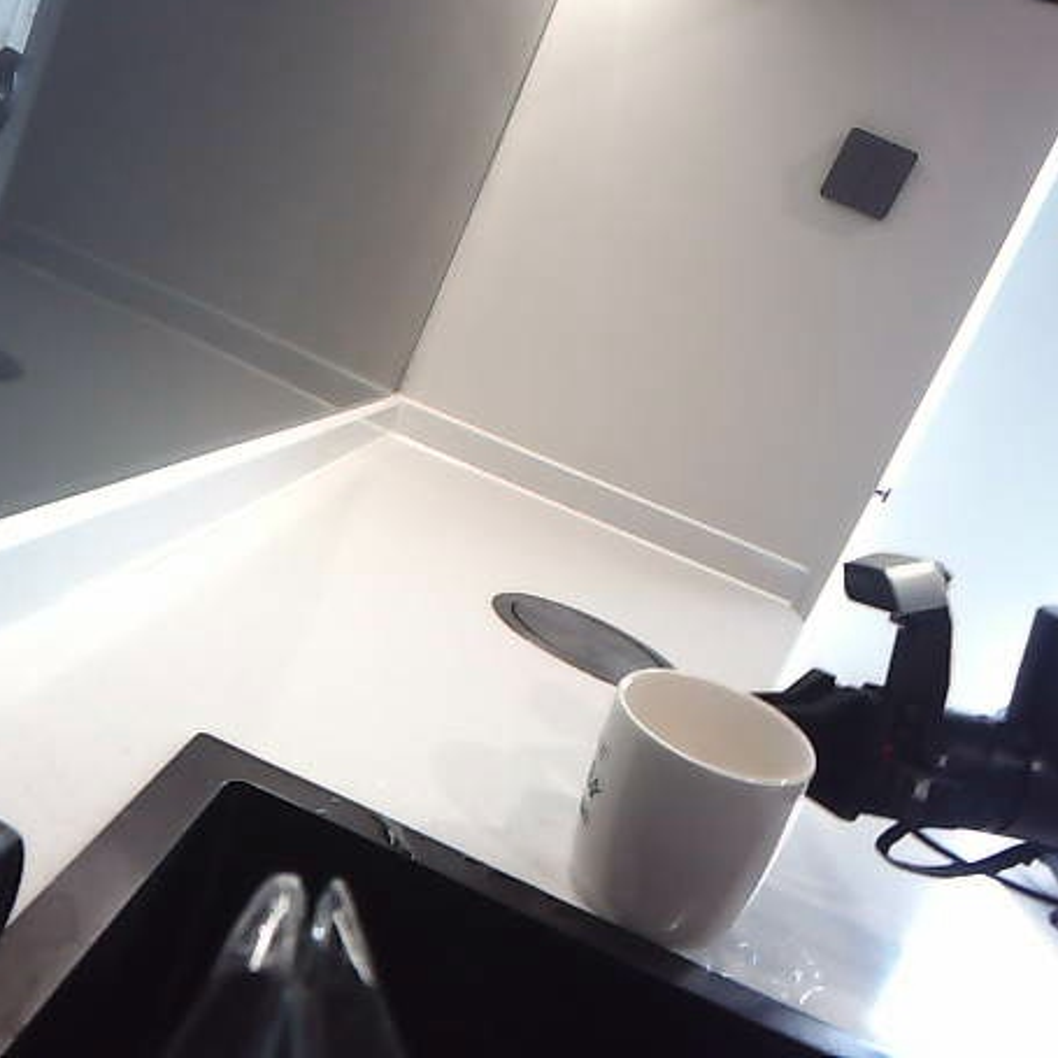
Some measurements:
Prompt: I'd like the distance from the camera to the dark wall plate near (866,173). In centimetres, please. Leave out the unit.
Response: 121.7

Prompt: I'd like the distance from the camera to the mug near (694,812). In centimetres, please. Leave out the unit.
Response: 44.3

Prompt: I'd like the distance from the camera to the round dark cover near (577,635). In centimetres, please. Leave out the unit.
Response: 83.8

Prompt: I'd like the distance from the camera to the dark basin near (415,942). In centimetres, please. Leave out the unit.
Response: 44.3

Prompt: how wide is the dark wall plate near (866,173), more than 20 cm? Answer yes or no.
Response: no

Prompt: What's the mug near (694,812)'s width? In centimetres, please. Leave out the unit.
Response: 8.6

